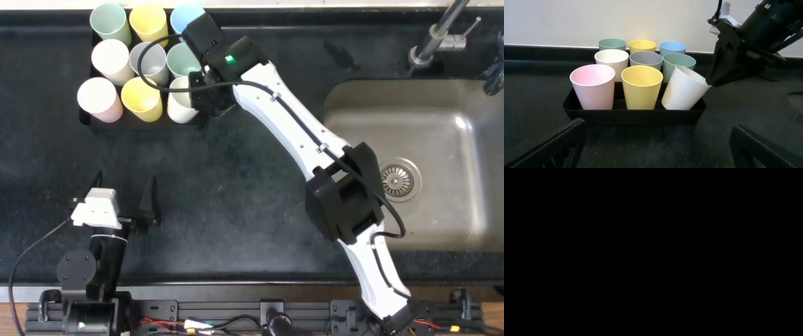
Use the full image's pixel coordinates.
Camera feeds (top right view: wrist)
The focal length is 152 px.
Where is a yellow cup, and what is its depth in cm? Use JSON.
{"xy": [641, 86], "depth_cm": 24.0}
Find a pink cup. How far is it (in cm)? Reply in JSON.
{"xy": [593, 86], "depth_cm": 23.5}
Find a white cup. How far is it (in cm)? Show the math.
Pixel: (684, 88)
Edge pixels: (667, 84), (700, 98)
Span in the image = √((700 - 667)² + (98 - 84)²) = 36 px
Real span ≈ 6.3 cm
Distance from the camera = focal length · real span / span in the image = 152 · 6.3 / 36 = 26.6 cm
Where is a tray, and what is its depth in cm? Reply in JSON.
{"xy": [630, 114], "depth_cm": 26.6}
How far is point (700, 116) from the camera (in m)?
0.323
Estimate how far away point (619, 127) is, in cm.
28.4
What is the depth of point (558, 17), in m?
0.429
